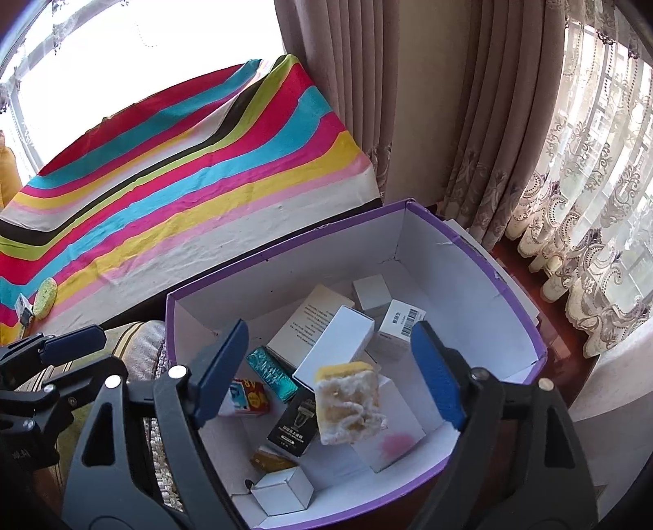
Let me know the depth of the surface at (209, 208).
30.7 cm
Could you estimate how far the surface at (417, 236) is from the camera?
30.0 cm
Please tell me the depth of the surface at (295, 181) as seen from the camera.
33.2 cm
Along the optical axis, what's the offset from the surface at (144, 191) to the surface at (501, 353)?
-14.5 cm
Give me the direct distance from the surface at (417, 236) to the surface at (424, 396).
19.8 cm
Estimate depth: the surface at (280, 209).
29.5 cm
